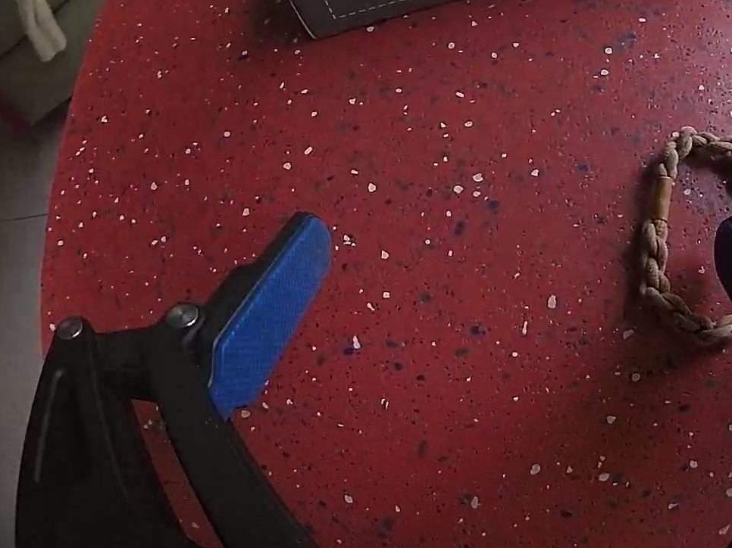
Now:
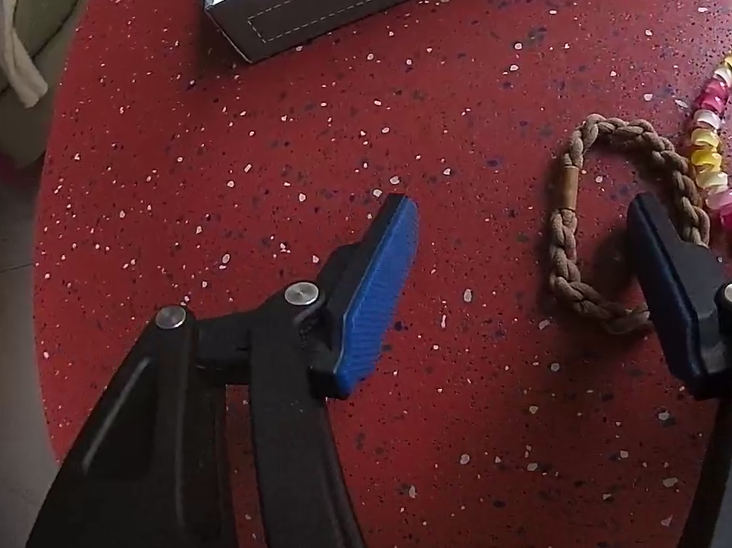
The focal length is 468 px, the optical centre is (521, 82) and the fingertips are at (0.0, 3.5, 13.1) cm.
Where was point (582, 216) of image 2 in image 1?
[672, 227]
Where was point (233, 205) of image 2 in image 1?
[290, 189]
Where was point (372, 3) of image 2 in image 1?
out of view
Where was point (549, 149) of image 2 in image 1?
[640, 157]
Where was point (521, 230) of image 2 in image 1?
[610, 237]
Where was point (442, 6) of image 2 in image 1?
[528, 1]
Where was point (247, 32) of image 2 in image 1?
[318, 6]
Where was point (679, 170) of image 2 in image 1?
out of view
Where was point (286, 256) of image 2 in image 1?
[351, 249]
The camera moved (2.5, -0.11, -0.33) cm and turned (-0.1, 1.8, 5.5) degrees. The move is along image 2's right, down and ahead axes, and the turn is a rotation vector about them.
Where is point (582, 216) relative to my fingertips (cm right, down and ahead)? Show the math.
Same point in image 1: (672, 227)
Lens distortion: too large to triangulate
Estimated depth ≈ 12.8 cm
Right of the camera = (x - centre x) × depth / focal length = (582 - 521) × 12.8 / 468 = 1.7 cm
Down from the camera = (y - centre y) × depth / focal length = (216 - 82) × 12.8 / 468 = 3.7 cm
From the fingertips = (right, down, depth) - fingertips = (1.7, 3.7, 12.8) - (0.0, 3.5, 13.1) = (1.7, 0.2, -0.3) cm
Between the fingers? yes
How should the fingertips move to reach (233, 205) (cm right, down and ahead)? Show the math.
Same point in image 1: (290, 189)
Lens distortion: too large to triangulate
Estimated depth ≈ 13.8 cm
Right of the camera ≈ -10.1 cm
Down from the camera ≈ 4.3 cm
From the fingertips = (right, down, depth) - fingertips = (-10.1, 4.3, 13.8) - (0.0, 3.5, 13.1) = (-10.1, 0.8, 0.7) cm
Between the fingers? no
